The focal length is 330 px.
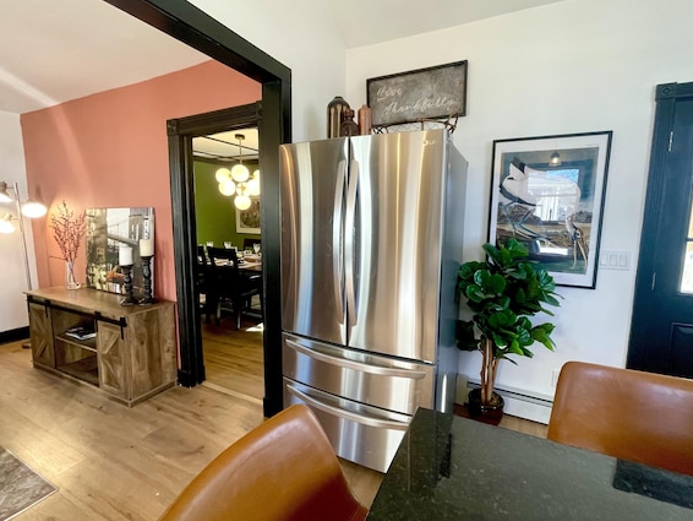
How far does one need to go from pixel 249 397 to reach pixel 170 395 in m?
0.63

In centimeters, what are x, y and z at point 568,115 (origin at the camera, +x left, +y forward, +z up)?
(-135, 193, 88)

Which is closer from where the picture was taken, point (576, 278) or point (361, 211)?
point (361, 211)

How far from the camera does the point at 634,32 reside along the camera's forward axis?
174 centimetres

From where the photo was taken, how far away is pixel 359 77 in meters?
2.48

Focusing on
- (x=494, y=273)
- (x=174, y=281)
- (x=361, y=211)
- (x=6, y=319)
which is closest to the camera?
(x=361, y=211)

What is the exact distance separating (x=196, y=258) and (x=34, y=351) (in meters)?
1.80

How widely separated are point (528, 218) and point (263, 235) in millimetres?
1682

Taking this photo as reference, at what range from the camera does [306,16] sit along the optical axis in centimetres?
203

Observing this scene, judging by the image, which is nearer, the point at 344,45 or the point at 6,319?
the point at 344,45

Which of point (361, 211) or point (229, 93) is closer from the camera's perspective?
point (361, 211)

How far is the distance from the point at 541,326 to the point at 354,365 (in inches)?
43.3

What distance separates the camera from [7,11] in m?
1.84

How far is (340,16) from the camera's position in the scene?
7.43 ft

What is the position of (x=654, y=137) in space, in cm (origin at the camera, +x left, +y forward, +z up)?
(-169, 174, 67)

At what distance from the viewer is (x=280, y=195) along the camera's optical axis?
186cm

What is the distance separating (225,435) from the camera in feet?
7.07

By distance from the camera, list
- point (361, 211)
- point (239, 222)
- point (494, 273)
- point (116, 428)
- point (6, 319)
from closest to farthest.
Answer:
1. point (361, 211)
2. point (494, 273)
3. point (116, 428)
4. point (6, 319)
5. point (239, 222)

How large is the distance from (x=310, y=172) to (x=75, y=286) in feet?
9.14

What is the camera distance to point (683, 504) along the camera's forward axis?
652mm

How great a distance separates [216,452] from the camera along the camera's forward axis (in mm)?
1999

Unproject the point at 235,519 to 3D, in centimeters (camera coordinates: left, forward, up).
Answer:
(21, 64, -49)

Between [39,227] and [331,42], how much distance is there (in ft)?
12.2
